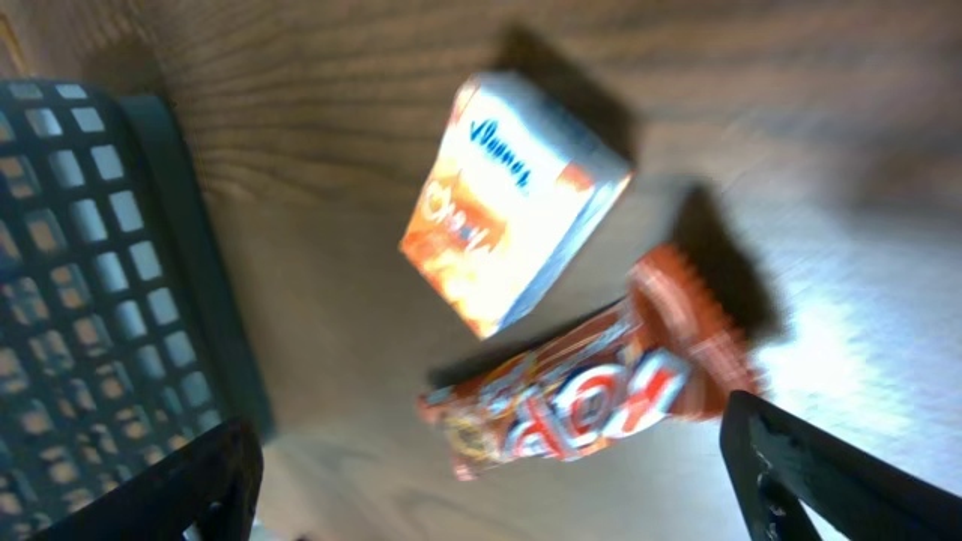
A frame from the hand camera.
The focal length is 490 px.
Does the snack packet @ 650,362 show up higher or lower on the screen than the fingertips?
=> higher
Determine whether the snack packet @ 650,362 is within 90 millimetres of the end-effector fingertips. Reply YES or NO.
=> YES
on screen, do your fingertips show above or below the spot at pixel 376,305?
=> below
